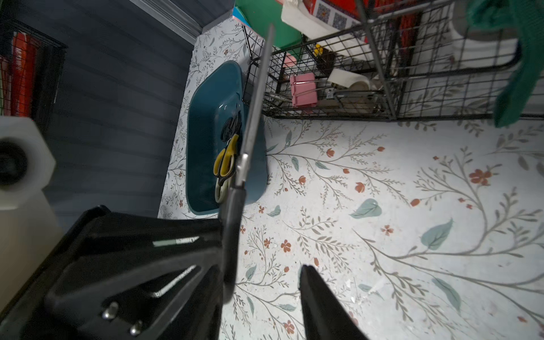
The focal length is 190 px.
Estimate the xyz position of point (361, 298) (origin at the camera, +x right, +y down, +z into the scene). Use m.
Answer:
(0.108, 0.135, 0.209)

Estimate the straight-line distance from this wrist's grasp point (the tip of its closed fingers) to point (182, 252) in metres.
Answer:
0.046

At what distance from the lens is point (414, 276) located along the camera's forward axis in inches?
7.26

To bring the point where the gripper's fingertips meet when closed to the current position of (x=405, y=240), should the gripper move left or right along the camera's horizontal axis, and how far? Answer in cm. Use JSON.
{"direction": "right", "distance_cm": 14.4}

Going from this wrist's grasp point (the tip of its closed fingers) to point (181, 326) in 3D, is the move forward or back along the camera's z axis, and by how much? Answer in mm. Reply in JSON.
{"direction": "back", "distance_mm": 36}

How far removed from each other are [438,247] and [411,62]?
181mm

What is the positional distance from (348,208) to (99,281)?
0.231m

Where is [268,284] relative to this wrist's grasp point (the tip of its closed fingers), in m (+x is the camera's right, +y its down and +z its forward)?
(0.006, 0.116, 0.194)

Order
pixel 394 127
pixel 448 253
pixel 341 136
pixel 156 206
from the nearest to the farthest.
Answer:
pixel 448 253 < pixel 394 127 < pixel 341 136 < pixel 156 206

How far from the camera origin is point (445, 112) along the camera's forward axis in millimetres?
187

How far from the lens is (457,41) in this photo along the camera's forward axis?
0.542 feet

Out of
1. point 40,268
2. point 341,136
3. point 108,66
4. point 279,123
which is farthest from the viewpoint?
point 108,66

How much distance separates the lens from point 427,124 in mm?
197

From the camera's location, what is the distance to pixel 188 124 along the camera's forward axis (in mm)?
396

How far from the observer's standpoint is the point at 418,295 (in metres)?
0.181

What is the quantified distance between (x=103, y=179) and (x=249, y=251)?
456 millimetres

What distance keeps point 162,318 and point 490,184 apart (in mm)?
265

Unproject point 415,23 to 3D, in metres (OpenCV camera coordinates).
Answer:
(0.167, -0.146, 0.208)

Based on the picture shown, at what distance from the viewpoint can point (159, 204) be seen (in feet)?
2.050

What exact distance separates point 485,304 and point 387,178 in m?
0.117

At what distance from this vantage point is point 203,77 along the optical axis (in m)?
0.524

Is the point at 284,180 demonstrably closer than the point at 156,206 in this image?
Yes

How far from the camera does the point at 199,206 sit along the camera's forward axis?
1.183 ft

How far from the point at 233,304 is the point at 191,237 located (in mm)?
278

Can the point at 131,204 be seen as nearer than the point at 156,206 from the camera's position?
Yes

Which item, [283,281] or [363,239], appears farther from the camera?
[283,281]

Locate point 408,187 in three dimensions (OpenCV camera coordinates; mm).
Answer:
(152, 20, 198)
